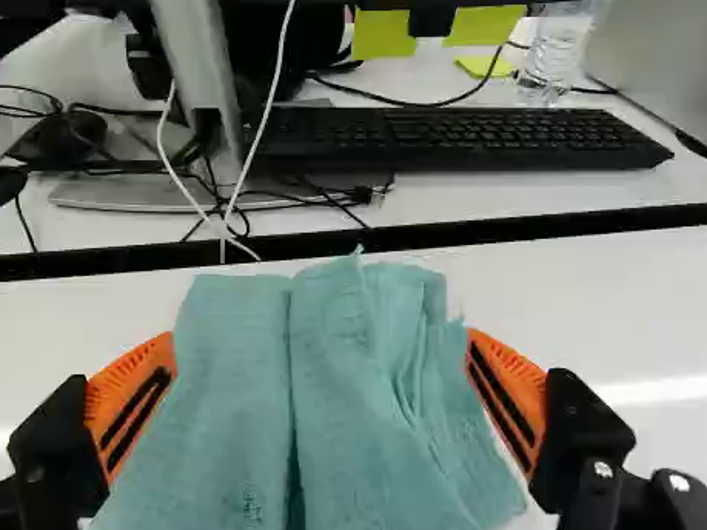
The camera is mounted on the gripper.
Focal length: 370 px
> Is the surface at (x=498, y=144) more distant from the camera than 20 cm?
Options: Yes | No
Yes
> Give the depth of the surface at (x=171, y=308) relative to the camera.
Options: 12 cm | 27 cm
27 cm
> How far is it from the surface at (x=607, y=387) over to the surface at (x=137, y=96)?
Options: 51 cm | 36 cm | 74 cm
51 cm
